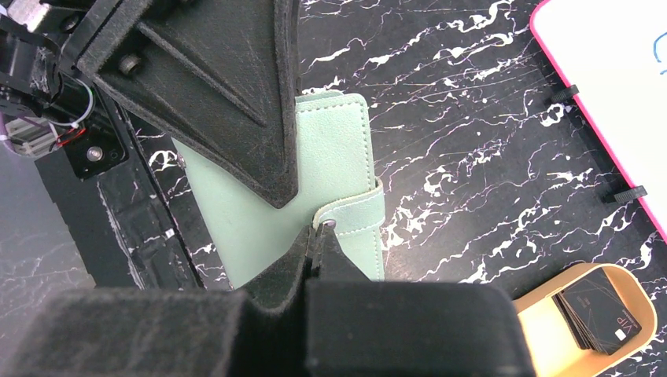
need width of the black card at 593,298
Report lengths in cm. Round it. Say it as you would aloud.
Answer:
Five centimetres.
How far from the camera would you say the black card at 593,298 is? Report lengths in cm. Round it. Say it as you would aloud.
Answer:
Forty-one centimetres.
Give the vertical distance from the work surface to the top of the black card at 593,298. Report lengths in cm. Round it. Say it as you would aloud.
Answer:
Three centimetres.
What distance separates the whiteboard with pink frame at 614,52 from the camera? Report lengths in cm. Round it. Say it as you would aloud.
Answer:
Forty-one centimetres.
